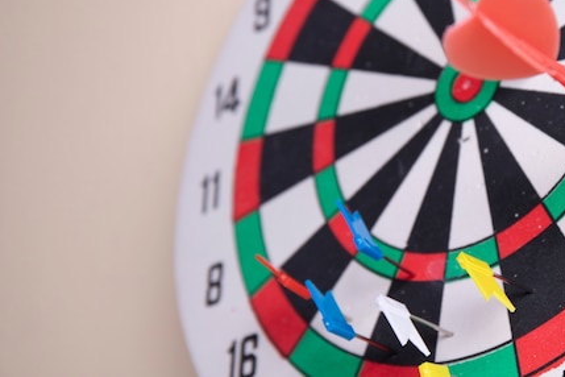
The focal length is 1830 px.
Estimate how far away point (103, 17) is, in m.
0.863
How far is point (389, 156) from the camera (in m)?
0.671
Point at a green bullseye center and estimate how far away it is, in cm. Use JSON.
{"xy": [462, 95], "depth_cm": 65.9}
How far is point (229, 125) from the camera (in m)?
0.739
